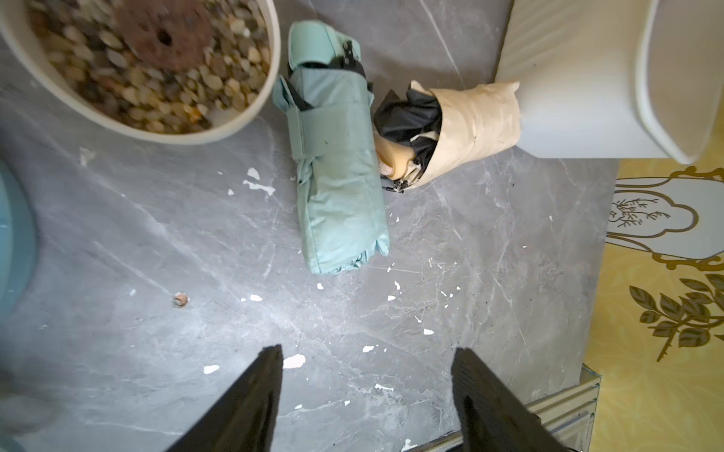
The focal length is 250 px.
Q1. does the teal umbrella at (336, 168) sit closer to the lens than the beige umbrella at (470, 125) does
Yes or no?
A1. Yes.

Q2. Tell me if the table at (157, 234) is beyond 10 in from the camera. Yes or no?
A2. No.

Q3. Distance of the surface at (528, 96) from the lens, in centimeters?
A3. 24.8 cm.

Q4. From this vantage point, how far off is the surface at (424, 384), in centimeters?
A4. 30.4 cm.

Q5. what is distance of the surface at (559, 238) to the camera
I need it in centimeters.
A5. 39.6 cm.

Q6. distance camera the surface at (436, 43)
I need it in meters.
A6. 0.259 m.

